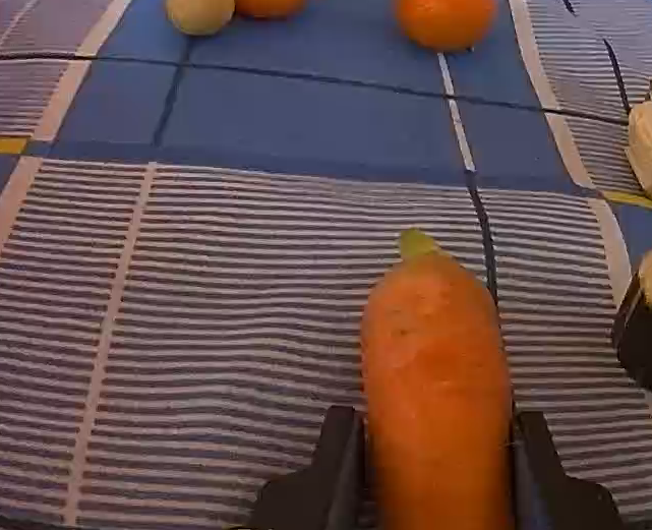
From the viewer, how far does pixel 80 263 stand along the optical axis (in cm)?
14.7

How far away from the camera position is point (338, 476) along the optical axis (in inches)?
3.78

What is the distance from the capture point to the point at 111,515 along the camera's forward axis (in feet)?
0.353

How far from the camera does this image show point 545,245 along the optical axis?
0.169 metres

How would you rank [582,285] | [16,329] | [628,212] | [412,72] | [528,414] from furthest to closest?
[412,72] → [628,212] → [582,285] → [16,329] → [528,414]

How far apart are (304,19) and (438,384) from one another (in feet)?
0.566

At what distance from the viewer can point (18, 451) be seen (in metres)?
0.113

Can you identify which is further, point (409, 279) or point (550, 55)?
point (550, 55)

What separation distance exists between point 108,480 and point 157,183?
0.277ft

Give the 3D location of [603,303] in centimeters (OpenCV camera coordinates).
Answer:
(7.4, 1.1, 15.5)

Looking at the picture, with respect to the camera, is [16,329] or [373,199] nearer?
[16,329]

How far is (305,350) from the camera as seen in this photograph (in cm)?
13.8

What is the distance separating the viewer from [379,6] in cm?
24.1

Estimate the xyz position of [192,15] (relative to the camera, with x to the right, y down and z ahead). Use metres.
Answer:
(-0.050, -0.089, 0.210)

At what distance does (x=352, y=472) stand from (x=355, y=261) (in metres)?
0.067

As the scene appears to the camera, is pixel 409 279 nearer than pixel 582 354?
Yes

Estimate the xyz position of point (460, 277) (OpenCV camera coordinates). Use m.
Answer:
(0.027, 0.002, 0.123)

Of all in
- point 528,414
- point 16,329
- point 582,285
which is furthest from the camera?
point 582,285

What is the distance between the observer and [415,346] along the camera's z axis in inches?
4.42

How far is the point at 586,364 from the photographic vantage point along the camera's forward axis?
0.466 ft

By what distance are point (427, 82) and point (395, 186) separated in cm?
5.9

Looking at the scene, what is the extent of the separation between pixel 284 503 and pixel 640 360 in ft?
0.309
